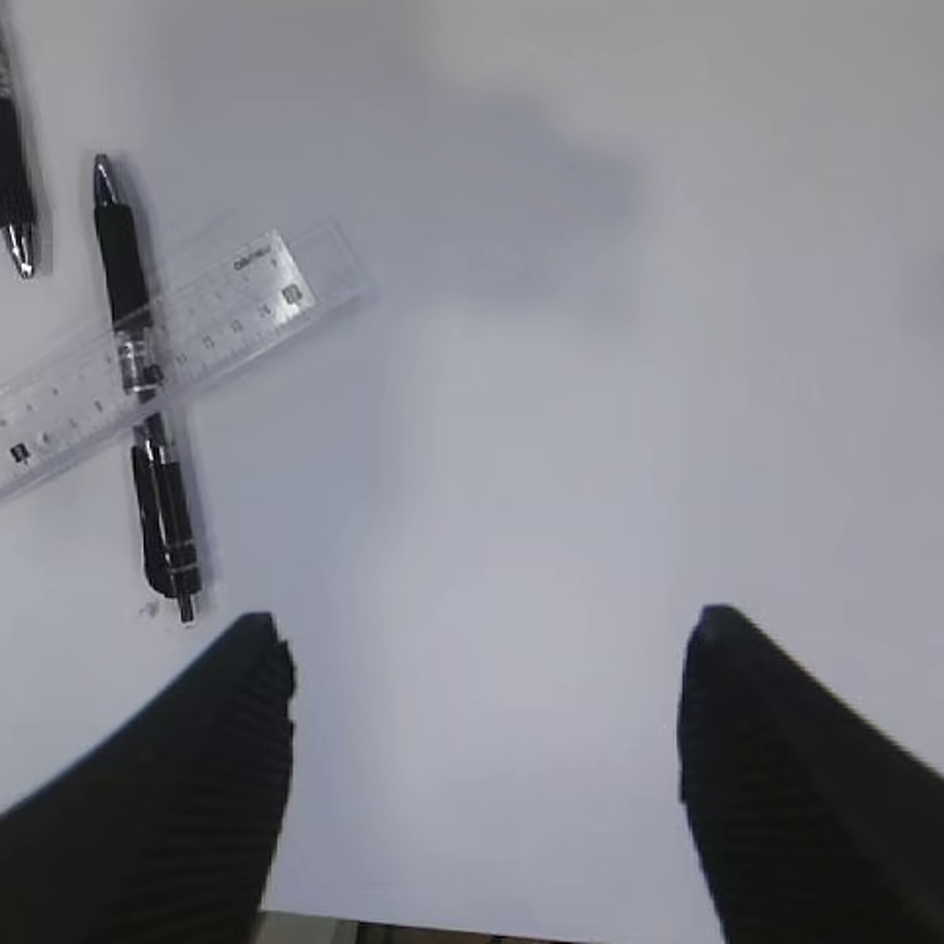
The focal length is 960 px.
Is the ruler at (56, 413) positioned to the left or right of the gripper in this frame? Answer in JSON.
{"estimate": "left"}
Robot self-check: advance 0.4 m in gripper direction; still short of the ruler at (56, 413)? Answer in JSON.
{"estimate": false}
